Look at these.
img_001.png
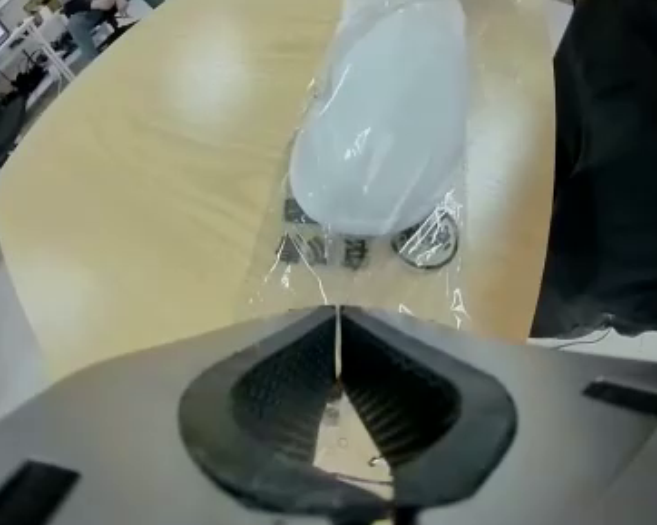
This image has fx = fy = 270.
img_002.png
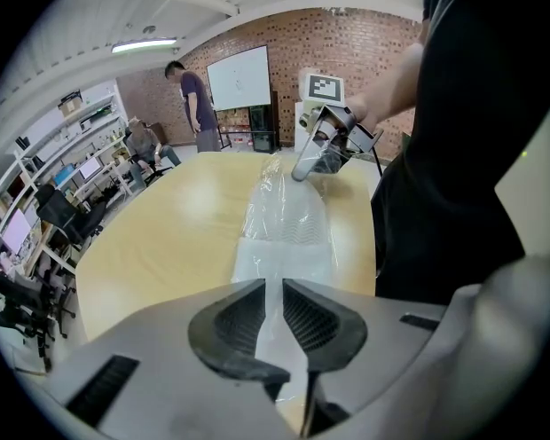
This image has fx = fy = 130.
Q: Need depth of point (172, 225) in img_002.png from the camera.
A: Around 218 mm.
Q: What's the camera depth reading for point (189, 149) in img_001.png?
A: Around 190 mm.
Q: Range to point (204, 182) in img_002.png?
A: Around 310 mm.
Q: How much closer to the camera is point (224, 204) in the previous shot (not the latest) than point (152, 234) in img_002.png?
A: 33 mm.
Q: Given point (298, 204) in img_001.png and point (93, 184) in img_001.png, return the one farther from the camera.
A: Point (93, 184) in img_001.png.
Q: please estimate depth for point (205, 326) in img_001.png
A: Around 154 mm.
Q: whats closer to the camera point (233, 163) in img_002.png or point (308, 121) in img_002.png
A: Point (308, 121) in img_002.png.
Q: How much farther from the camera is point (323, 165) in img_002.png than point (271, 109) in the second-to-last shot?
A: 57 mm.
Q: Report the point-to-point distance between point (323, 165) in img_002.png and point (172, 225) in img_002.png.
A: Around 315 mm.
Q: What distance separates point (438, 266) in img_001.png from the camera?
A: Around 148 mm.
